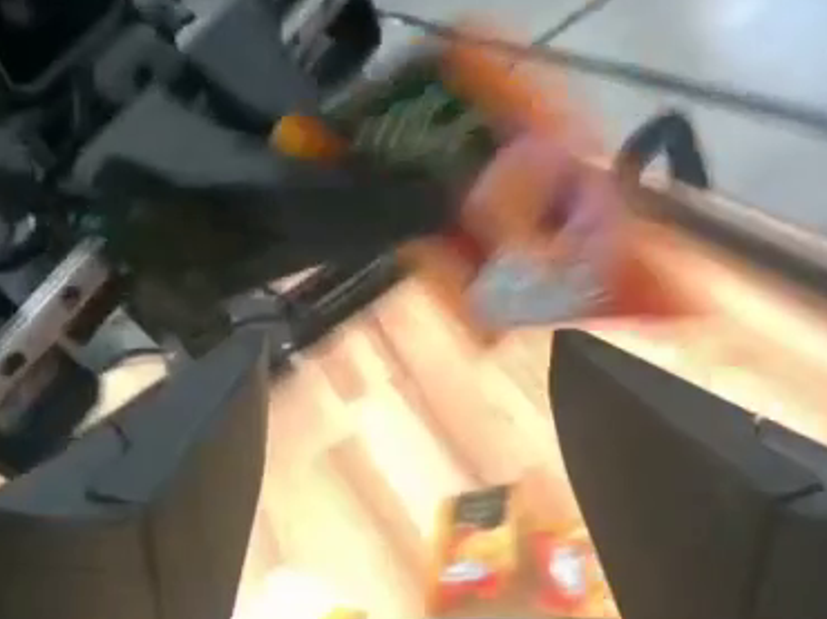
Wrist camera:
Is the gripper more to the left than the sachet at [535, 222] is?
yes
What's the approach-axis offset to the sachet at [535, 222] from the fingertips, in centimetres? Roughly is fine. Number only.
4
